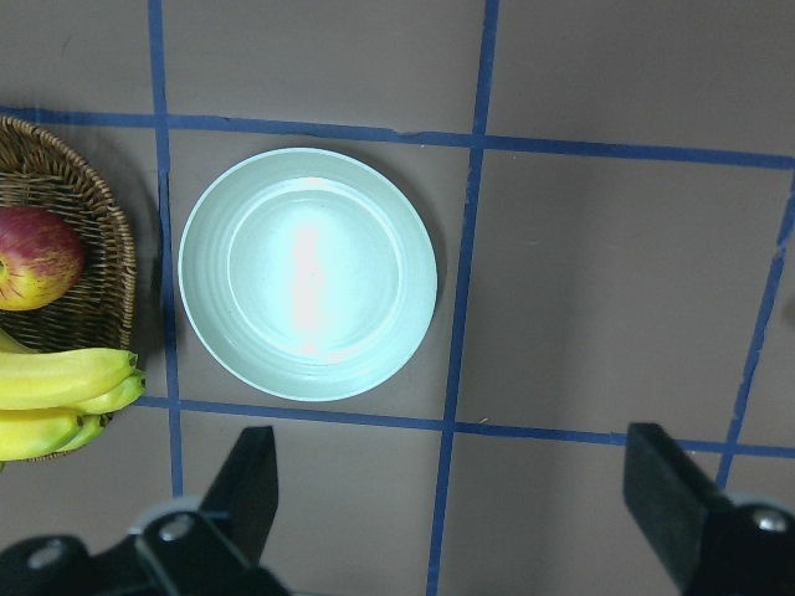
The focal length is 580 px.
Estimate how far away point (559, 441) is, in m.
0.49
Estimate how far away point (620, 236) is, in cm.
44.5
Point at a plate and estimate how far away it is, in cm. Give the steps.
Location: (307, 266)
Opposite edges: (178, 274), (436, 274)
Span in pixels = 436 - 178 = 258 px
Actual span ≈ 19.6 cm
Distance from the camera = focal length * actual span / span in pixels = 580 * 19.6 / 258 = 44.1 cm
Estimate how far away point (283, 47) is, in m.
0.42
